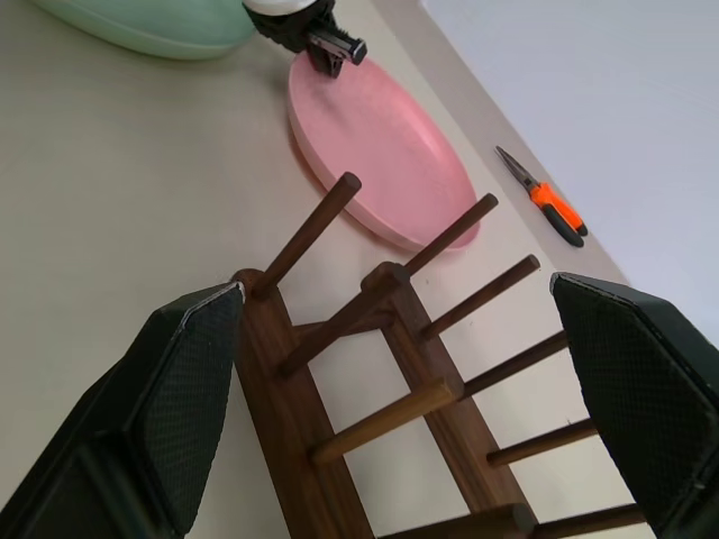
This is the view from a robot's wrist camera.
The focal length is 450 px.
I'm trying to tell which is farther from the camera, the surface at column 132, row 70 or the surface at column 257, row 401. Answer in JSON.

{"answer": "surface at column 132, row 70"}

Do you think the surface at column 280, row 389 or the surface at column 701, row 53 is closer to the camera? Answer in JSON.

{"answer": "surface at column 280, row 389"}

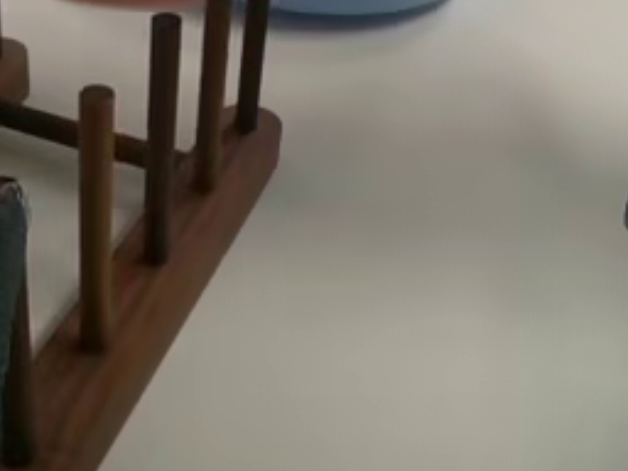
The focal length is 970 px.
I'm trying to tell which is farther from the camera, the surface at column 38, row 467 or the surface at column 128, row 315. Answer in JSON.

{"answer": "surface at column 128, row 315"}

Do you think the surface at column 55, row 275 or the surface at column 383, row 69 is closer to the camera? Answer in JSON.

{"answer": "surface at column 55, row 275"}

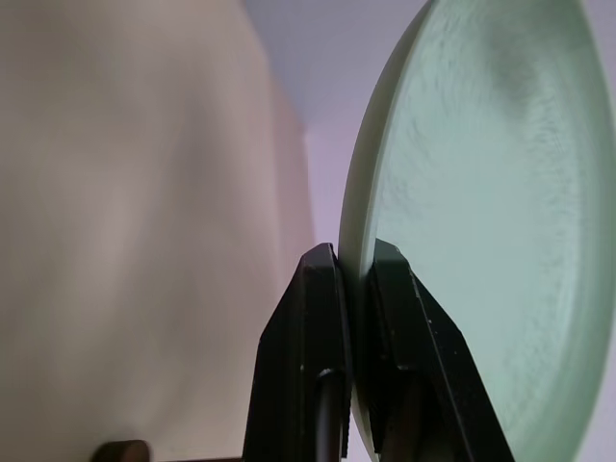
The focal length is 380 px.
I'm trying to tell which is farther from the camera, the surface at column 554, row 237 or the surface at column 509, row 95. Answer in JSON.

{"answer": "surface at column 554, row 237"}

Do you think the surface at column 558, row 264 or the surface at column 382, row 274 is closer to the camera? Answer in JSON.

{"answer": "surface at column 382, row 274"}

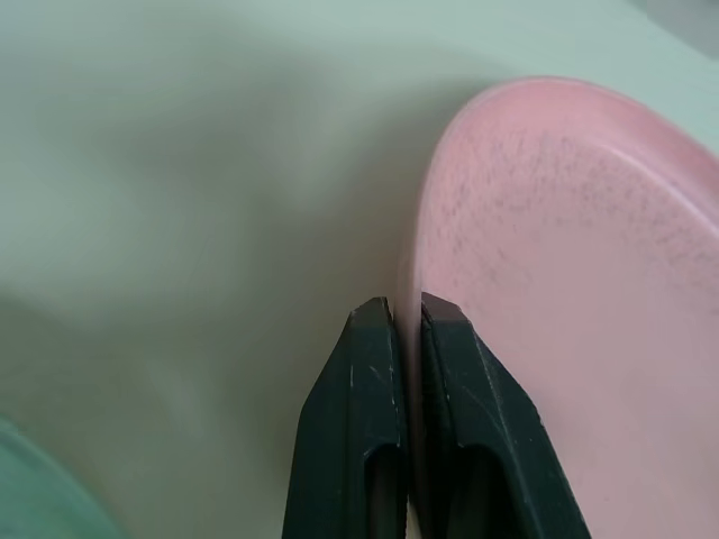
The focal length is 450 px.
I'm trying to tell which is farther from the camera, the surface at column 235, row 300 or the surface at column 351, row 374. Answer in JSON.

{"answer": "surface at column 235, row 300"}

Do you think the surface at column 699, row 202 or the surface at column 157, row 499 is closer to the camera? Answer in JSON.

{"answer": "surface at column 157, row 499"}

